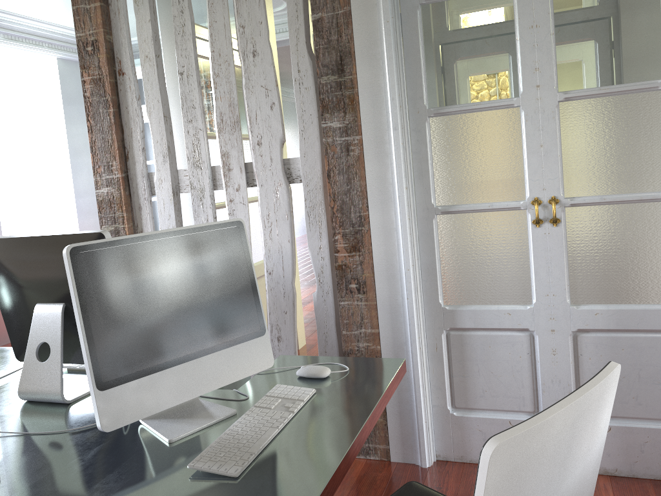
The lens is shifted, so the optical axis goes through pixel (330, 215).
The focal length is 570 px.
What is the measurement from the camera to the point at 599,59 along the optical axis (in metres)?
2.16

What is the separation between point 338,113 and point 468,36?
0.62 meters

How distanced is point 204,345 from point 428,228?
4.18 feet

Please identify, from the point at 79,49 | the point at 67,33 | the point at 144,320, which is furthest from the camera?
the point at 67,33

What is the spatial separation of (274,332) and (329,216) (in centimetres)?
64

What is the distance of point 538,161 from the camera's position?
226 cm

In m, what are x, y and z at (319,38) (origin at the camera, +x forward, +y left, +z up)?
(2.46, 0.05, 0.77)

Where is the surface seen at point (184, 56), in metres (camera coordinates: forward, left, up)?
(2.75, 0.70, 0.77)

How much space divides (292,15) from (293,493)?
2043mm

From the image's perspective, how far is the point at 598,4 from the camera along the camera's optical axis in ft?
7.03

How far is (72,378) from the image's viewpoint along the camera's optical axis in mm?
1819

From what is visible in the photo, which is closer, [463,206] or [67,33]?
[463,206]

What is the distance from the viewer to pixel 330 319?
264 cm

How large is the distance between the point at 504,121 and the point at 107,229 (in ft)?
6.64

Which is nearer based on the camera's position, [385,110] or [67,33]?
[385,110]

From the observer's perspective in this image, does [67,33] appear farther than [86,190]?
No

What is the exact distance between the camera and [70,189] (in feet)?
20.5

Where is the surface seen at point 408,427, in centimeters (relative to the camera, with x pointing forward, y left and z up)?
(252, -35, -93)

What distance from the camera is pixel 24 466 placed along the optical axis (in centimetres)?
128

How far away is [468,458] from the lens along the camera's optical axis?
2.49 metres

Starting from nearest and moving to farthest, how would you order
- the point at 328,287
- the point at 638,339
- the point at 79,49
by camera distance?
the point at 638,339, the point at 328,287, the point at 79,49

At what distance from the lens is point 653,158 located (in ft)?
7.01

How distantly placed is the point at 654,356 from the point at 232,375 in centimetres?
168
